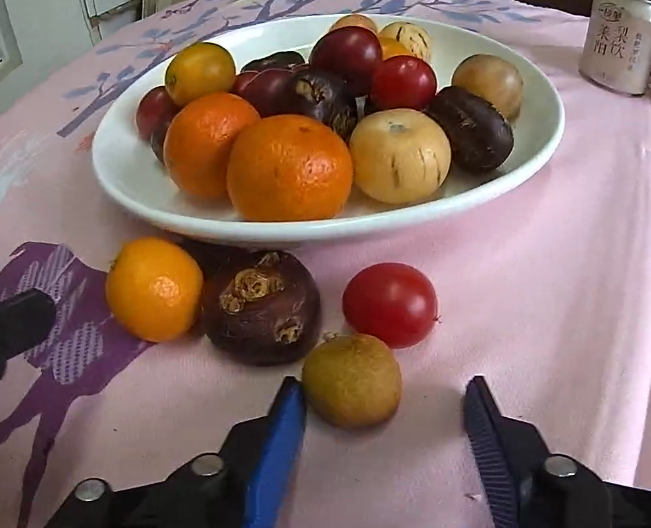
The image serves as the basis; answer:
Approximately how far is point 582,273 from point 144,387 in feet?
0.57

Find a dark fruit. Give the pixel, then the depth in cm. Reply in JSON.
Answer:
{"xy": [261, 305], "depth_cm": 13.0}

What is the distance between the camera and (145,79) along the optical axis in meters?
0.24

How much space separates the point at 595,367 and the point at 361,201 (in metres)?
0.11

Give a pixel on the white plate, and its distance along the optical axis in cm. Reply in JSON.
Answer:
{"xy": [539, 140], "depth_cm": 15.8}

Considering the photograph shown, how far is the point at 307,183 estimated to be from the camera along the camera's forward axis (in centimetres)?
13.5

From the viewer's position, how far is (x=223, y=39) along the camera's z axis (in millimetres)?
278

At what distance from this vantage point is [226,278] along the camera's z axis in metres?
0.14

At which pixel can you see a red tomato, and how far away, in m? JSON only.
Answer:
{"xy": [391, 303], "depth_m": 0.120}

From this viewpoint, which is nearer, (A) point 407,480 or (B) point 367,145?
(A) point 407,480

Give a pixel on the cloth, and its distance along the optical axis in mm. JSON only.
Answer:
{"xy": [618, 261], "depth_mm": 146}

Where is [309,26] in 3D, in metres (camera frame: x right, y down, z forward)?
(-0.019, -0.189, 0.293)

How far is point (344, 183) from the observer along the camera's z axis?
0.474 ft

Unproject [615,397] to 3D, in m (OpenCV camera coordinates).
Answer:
(0.095, 0.044, 0.108)

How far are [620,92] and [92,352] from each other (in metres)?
0.40

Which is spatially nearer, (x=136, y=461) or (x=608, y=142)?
(x=136, y=461)

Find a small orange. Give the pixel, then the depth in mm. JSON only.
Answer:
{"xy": [152, 288], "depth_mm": 131}

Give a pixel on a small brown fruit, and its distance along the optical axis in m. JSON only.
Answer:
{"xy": [351, 379], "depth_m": 0.111}

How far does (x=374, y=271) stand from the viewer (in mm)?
127

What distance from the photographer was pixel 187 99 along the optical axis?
191mm

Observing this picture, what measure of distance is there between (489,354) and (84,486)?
12.5 centimetres

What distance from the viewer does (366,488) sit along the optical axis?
10.7 centimetres

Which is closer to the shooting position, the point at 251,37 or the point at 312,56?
the point at 312,56
